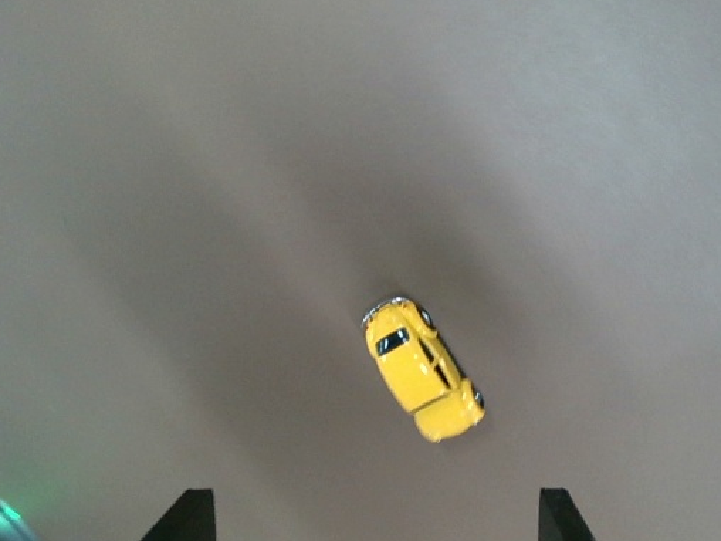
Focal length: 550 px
the yellow beetle car lateral displacement relative to the gripper	Right by 12 mm.
end effector approach offset of the yellow beetle car	199 mm.
